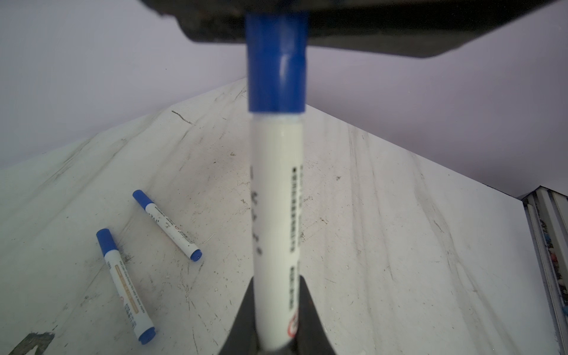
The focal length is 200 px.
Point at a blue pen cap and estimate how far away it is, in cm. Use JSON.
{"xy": [276, 61], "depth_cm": 4.1}
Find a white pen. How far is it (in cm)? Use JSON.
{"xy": [276, 214], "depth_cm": 5.0}
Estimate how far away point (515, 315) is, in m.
0.241
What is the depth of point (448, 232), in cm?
31.3
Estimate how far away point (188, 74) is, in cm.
47.3
